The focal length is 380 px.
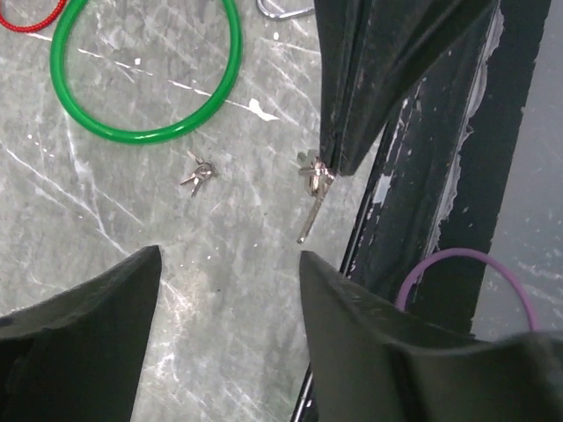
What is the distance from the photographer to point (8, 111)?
345 mm

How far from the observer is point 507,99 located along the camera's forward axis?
403 millimetres

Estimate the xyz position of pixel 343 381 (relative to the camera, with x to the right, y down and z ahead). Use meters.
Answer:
(0.012, 0.034, 0.076)

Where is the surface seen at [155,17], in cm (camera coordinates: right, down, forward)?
(-13.0, -19.9, 37.9)

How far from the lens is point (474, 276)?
0.368 m

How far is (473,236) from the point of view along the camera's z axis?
37.4 centimetres

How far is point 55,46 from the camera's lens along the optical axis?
0.354 meters

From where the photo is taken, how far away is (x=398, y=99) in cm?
13.8

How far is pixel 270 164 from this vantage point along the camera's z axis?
1.205 feet

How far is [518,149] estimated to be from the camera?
1.297ft

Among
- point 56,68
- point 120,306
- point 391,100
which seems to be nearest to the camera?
point 120,306

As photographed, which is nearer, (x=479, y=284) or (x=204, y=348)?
(x=204, y=348)

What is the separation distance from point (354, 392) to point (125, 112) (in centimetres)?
35.7

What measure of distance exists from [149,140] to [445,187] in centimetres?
28.6

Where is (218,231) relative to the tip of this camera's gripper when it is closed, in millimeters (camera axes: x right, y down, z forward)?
(-39, 1, 203)

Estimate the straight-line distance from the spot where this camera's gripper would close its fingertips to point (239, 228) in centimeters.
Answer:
20.7

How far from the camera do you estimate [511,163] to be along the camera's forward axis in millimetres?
392

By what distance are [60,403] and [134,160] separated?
1.039 ft

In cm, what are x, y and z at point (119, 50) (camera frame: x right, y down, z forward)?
(-16.4, -16.2, 36.8)

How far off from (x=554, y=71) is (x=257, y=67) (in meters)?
0.305

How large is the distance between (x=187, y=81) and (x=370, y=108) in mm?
298

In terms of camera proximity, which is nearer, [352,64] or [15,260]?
[352,64]

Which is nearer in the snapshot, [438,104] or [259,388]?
[259,388]

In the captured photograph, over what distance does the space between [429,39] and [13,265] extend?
1.209ft

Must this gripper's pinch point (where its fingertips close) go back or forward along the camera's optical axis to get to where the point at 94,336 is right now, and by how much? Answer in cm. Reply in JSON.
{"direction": "back", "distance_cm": 7.1}

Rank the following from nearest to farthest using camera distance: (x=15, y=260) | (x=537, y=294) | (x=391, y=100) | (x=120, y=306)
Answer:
(x=120, y=306), (x=391, y=100), (x=15, y=260), (x=537, y=294)

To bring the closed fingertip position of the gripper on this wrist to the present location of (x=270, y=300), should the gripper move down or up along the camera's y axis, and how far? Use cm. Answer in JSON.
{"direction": "down", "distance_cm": 6.3}
